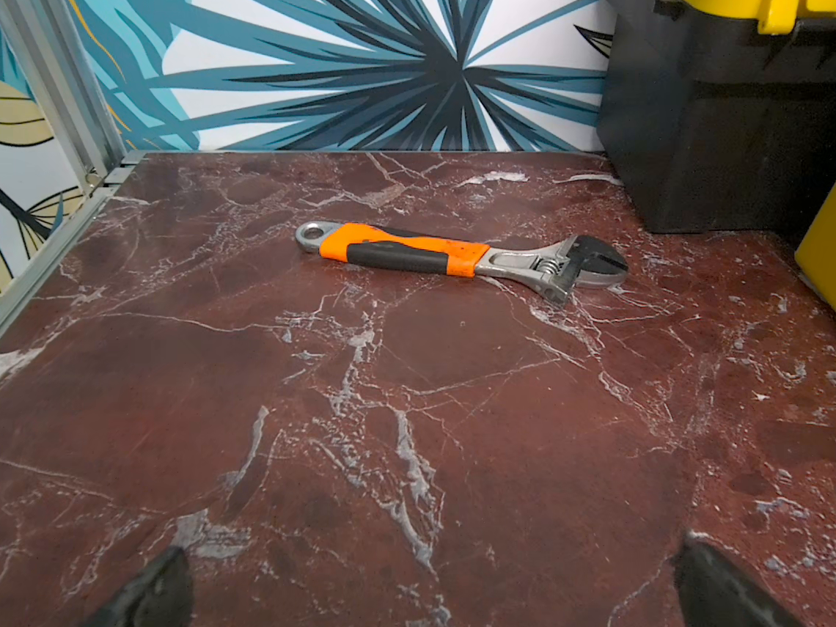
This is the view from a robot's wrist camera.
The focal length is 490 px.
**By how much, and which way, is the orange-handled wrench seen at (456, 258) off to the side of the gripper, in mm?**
right: 14 mm

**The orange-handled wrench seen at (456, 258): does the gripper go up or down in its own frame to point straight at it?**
down

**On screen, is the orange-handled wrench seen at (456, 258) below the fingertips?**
no

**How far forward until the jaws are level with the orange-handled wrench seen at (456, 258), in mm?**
209 mm

